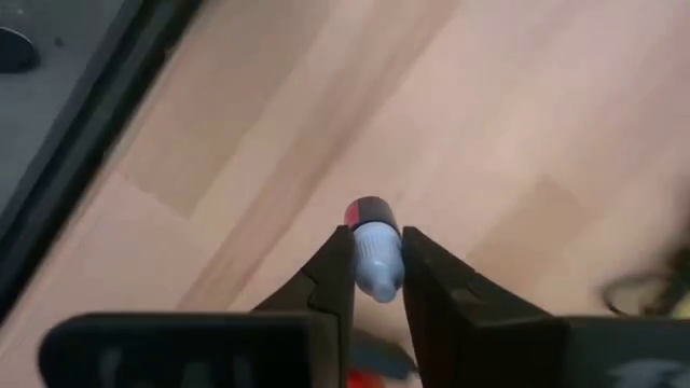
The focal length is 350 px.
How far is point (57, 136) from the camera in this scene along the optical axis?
166 mm

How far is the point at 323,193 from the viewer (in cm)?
18.3

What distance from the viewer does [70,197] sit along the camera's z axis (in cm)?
17.4

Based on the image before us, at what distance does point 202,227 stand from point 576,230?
8.26 inches

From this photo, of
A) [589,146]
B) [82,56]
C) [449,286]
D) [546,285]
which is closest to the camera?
[449,286]

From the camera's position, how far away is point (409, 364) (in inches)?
7.47

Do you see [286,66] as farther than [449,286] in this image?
Yes

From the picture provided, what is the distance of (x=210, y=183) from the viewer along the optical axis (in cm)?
17.8

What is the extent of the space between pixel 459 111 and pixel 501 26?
44 millimetres

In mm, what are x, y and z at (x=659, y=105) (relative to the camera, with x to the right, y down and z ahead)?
(168, -47, 184)

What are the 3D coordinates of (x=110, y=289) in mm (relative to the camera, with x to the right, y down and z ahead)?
(-127, 52, 188)

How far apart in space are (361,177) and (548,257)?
122mm

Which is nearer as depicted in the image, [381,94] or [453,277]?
[453,277]

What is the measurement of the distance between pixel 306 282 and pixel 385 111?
12.3 centimetres

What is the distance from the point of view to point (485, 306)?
0.062 meters

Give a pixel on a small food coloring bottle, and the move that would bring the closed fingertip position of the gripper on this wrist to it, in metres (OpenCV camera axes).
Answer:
[375,253], offset (-0.002, -0.002, -0.013)

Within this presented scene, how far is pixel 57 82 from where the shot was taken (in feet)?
0.528

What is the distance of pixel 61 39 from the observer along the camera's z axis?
157 millimetres
